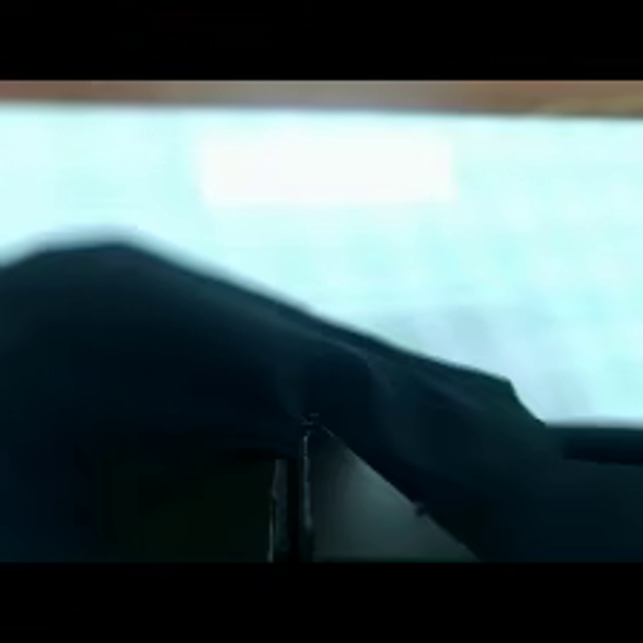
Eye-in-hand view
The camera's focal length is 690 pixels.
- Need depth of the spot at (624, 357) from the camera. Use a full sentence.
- The camera sees the spot at (624, 357) at a depth of 25.6 inches.
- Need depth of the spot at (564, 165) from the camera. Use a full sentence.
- The camera sees the spot at (564, 165) at a depth of 29.3 inches.
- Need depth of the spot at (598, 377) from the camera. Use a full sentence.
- The camera sees the spot at (598, 377) at a depth of 24.6 inches.
